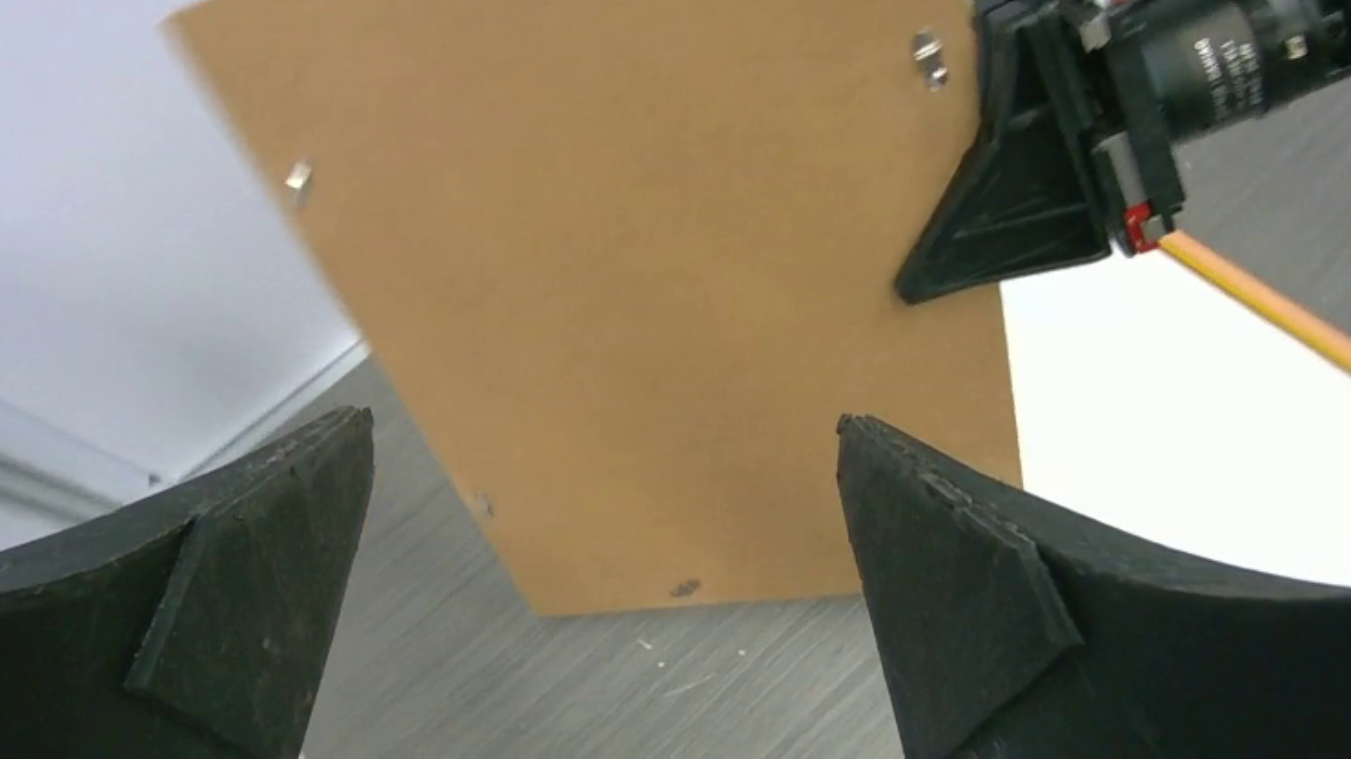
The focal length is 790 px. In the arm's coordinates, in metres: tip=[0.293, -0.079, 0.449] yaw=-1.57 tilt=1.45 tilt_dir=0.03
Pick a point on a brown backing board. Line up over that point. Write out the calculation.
Brown backing board: at (590, 90)
Spot straight below the gripper: (798, 706)
Offset right in the image ≈ -0.027 m
Offset up in the image ≈ 0.179 m
Image right, in the arm's axes = (cos(yaw), sin(yaw)) = (cos(-1.57), sin(-1.57)) = (0.001, -1.000)
Image up, in the arm's axes = (-sin(yaw), cos(yaw)) = (1.000, 0.001)
Move = offset right * image right + offset up * image up = -0.027 * (0.001, -1.000) + 0.179 * (1.000, 0.001) = (0.179, 0.027) m
New position = tip + move = (0.293, -0.079) + (0.179, 0.027) = (0.472, -0.052) m
Length of the move = sqrt(0.179^2 + 0.027^2) = 0.181 m
Lined up to begin with (within 0.02 m)? 0.181 >= 0.02, so no
